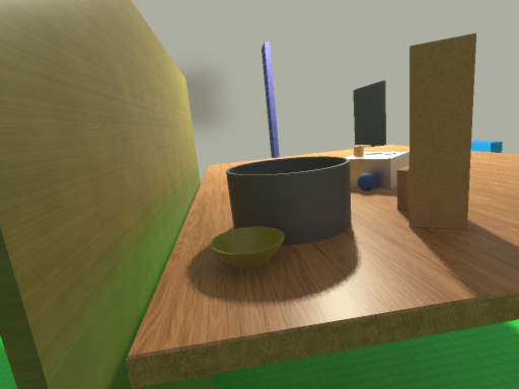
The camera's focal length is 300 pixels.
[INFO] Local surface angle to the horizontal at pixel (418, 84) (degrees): 90
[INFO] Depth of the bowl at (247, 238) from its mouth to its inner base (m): 0.027
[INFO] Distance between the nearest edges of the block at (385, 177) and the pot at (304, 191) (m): 0.190
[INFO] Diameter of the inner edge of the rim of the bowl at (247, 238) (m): 0.086
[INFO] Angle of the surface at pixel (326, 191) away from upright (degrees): 1
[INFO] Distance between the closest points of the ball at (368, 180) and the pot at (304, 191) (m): 0.142
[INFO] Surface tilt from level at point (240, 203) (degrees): 89
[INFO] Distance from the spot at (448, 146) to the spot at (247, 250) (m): 0.296
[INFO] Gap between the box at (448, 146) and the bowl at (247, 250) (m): 0.192
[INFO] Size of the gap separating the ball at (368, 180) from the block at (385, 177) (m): 0.009
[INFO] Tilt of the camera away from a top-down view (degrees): 78
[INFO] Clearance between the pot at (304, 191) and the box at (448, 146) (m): 0.080
